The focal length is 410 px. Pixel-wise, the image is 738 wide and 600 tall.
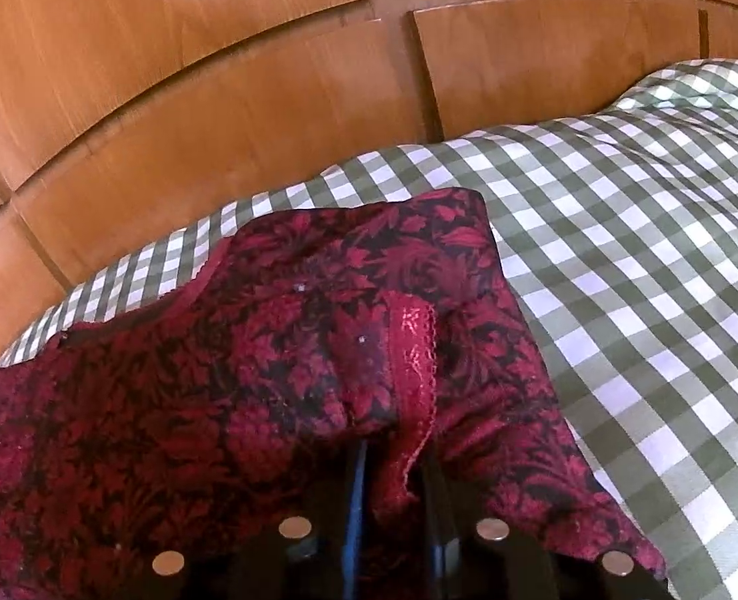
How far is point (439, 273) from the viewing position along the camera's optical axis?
0.477 feet

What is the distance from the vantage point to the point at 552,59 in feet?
1.074

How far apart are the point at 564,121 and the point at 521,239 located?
17.3 cm

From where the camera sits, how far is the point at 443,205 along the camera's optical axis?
0.539 feet

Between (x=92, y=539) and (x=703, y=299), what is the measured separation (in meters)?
0.272

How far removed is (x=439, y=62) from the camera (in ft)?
1.041

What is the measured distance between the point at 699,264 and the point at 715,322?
0.139 ft

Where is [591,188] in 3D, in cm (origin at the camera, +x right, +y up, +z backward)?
(13.4, 7.2, -22.2)

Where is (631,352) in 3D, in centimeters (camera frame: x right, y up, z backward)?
(10.4, -1.8, -14.0)

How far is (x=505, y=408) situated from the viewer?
0.110 meters

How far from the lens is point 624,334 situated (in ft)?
0.488

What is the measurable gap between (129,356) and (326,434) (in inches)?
3.77

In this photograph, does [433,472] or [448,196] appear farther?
[448,196]

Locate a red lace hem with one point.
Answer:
[413, 366]

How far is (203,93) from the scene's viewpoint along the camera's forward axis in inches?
11.43

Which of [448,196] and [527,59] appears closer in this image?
[448,196]

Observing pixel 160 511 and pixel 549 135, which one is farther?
pixel 549 135

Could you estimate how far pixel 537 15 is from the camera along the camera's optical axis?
297 millimetres

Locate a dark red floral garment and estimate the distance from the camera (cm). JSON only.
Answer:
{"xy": [135, 426], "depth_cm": 12.3}
